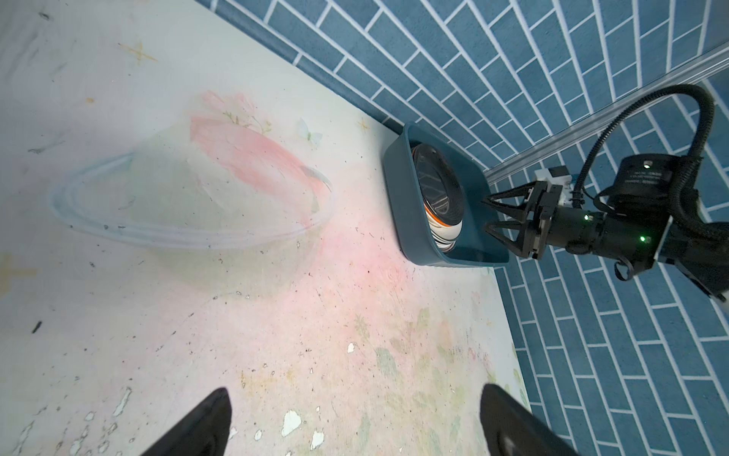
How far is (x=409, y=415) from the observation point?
0.349 metres

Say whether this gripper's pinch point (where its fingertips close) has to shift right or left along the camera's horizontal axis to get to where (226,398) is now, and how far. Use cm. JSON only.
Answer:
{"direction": "left", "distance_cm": 4.5}

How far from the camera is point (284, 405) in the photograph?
24.9cm

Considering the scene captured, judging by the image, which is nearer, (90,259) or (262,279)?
(90,259)

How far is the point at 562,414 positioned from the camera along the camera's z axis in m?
0.620

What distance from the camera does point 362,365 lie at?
322mm

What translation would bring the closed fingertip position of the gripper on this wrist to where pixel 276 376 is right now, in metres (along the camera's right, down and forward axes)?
(-0.076, 0.065, 0.158)

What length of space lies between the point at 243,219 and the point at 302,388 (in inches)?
6.97

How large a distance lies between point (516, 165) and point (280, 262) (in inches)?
30.29

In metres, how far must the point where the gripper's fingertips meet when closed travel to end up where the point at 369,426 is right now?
0.257

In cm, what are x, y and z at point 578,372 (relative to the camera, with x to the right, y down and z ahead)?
(53.4, 27.3, 60.8)

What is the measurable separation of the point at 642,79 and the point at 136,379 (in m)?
0.953

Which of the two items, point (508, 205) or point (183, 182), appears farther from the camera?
point (508, 205)

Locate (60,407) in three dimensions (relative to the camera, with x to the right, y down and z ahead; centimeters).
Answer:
(-18.7, 9.3, 16.1)

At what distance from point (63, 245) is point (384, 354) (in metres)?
0.330

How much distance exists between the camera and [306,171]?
0.353 metres

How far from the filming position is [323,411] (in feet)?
0.896

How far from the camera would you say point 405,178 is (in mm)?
420

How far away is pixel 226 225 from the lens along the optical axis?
0.857ft

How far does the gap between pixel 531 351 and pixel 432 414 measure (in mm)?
472

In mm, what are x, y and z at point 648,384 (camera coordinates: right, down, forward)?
(607, 258, 525)

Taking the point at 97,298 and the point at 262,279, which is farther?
the point at 262,279

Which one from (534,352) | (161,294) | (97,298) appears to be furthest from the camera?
(534,352)

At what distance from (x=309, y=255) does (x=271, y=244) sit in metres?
0.049

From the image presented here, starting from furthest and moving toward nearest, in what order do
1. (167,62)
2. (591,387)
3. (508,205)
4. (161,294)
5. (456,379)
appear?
(591,387), (456,379), (508,205), (167,62), (161,294)

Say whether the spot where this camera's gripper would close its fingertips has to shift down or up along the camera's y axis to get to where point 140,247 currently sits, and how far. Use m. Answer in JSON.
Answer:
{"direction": "up", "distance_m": 0.052}

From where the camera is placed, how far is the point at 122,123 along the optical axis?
228 millimetres
